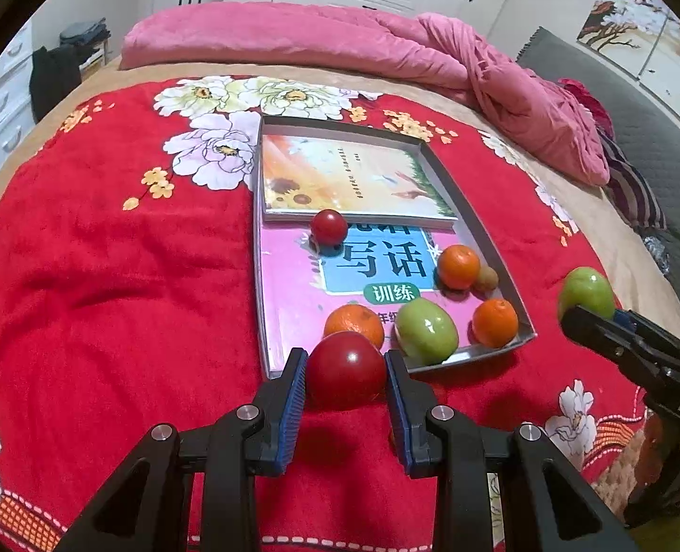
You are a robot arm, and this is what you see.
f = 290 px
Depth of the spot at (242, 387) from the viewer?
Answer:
167 millimetres or so.
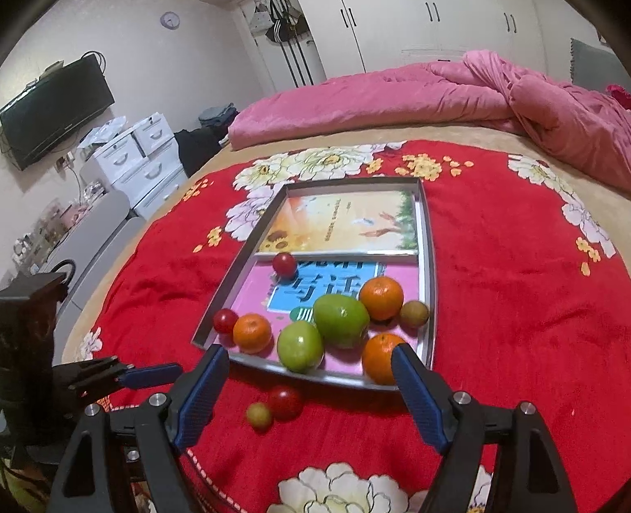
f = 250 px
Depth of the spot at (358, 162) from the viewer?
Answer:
462 millimetres or so.
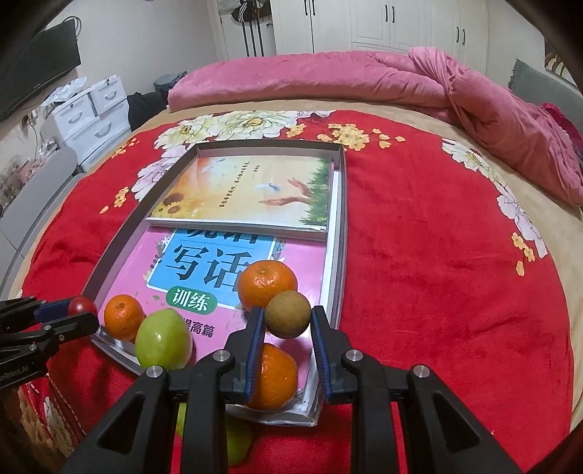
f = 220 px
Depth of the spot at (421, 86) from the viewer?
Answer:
413 millimetres or so.
